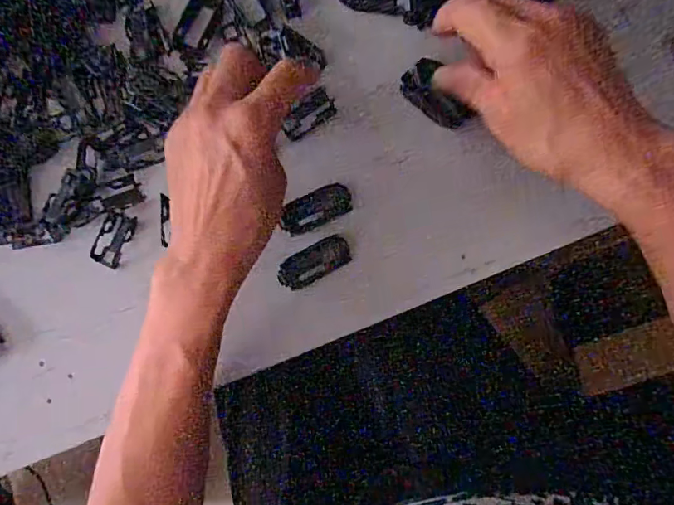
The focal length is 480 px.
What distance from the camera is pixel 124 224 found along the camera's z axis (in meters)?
0.339

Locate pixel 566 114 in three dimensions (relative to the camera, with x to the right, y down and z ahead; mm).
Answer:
(115, -69, 256)

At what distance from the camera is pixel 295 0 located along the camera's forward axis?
347 mm

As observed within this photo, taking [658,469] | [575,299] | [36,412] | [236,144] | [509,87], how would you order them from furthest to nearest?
[575,299] > [658,469] > [36,412] > [509,87] > [236,144]

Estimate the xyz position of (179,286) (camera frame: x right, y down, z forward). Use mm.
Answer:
(-86, 19, 254)

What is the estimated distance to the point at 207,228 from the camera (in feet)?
0.827

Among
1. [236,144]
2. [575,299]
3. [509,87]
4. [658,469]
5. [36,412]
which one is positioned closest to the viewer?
[236,144]

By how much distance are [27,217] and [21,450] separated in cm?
17.0

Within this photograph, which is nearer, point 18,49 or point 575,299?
point 18,49

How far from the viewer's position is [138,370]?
0.848 ft

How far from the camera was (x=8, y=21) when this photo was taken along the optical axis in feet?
1.103

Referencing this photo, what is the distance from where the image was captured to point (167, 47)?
13.79 inches

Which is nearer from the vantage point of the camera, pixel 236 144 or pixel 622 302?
pixel 236 144

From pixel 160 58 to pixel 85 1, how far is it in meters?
0.071

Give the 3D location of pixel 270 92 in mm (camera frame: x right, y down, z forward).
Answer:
(-35, -83, 252)

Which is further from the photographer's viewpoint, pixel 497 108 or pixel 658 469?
pixel 658 469

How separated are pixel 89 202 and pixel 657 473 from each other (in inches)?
18.20

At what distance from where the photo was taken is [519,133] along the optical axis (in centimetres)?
27.6

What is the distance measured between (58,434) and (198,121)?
25.0 cm

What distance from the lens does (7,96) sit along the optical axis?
33.2cm

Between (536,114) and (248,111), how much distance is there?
150mm

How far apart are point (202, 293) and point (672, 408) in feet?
1.150

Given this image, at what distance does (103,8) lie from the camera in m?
0.351
